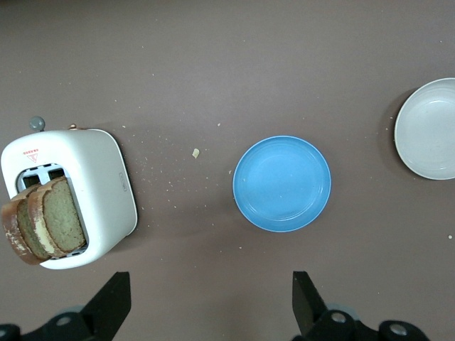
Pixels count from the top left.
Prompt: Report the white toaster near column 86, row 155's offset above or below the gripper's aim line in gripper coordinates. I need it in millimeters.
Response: Go 66 millimeters up.

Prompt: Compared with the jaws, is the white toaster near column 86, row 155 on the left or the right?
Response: Easy: left.

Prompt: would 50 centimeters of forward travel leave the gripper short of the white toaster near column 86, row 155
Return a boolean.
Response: False

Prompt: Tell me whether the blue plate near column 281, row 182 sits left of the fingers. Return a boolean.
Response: False

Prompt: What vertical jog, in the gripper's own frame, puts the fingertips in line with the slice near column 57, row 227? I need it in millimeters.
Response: Go 34 millimeters down.

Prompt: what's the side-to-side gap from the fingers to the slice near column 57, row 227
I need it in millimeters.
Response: From here, 234 millimeters left.

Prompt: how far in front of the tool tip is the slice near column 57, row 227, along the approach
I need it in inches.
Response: Approximately 8.7 inches.

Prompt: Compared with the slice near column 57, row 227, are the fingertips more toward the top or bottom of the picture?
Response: The fingertips are nearer the bottom of the picture than the slice near column 57, row 227.

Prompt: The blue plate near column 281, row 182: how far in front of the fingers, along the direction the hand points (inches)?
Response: 16.2 inches from the fingertips.

